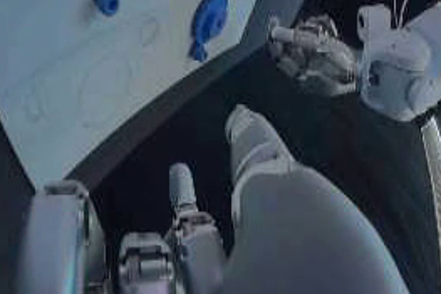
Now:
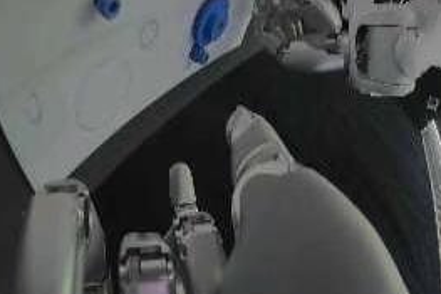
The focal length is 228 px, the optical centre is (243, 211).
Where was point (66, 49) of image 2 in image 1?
[66, 47]
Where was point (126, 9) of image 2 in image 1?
[126, 6]
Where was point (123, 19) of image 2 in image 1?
[122, 16]
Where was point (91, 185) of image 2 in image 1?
[91, 186]
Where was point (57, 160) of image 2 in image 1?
[58, 159]
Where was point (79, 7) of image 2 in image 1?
[79, 5]
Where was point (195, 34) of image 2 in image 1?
[194, 32]
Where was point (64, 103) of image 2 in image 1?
[64, 101]
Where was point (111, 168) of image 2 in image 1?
[111, 167]
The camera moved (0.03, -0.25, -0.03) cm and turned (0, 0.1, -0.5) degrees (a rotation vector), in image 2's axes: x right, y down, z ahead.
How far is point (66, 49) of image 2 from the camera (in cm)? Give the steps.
In image 1: (66, 47)
Lens distortion: too large to triangulate
Depth by eye ~ 10.9 cm
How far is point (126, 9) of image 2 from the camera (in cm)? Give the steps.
In image 1: (126, 6)
Lens distortion: too large to triangulate
Depth by eye ~ 13.6 cm
